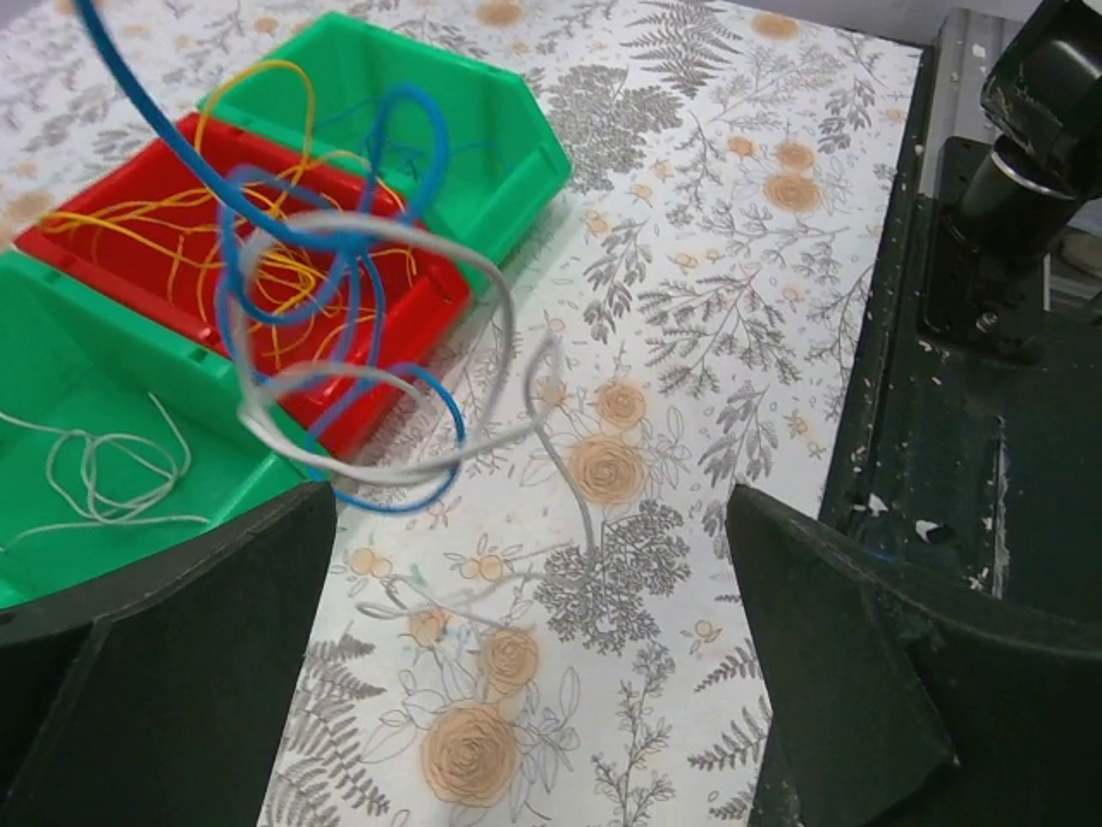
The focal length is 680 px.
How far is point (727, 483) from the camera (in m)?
0.348
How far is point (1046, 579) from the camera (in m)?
0.325
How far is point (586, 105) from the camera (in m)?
0.513
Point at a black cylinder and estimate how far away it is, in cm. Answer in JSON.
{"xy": [1011, 214], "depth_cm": 40.2}
